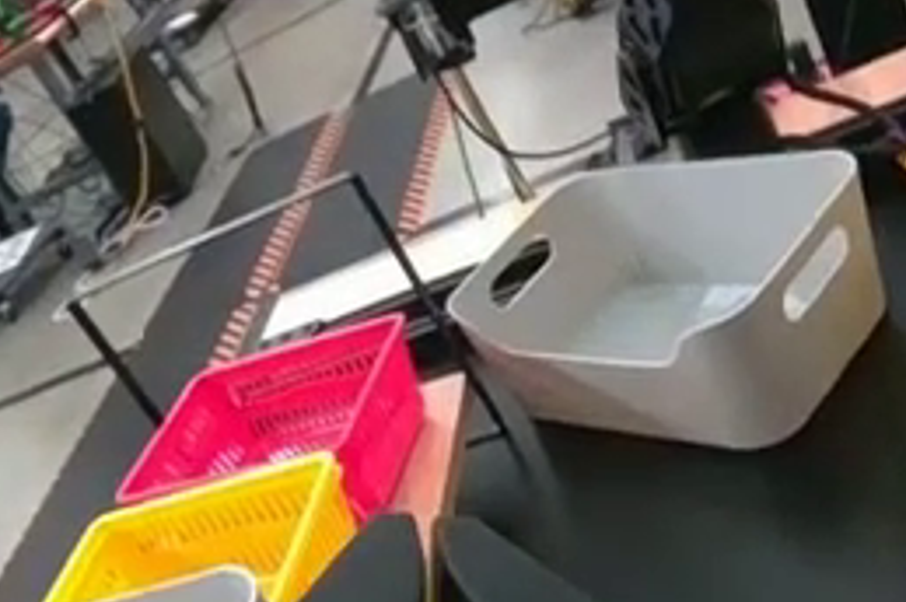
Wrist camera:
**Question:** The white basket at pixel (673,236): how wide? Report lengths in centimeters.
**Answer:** 22.0 centimeters

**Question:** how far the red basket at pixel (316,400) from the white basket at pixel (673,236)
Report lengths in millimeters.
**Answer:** 233 millimeters

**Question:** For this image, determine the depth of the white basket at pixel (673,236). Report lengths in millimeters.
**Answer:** 669 millimeters

